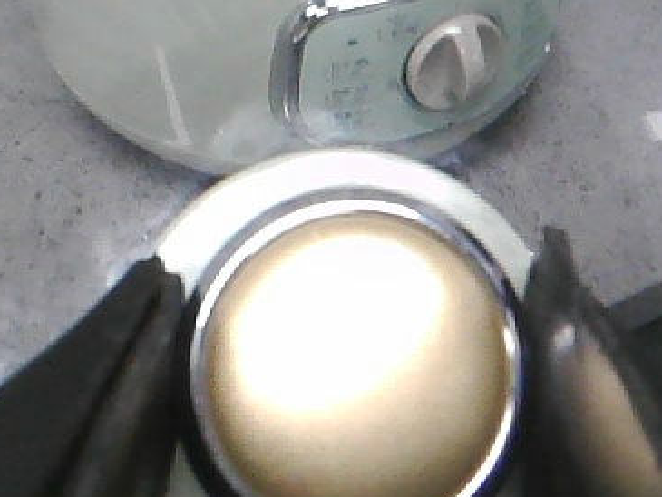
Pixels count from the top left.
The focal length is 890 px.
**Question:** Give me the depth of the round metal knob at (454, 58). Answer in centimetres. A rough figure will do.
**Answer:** 33 cm

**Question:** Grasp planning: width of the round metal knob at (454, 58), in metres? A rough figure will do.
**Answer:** 0.04 m

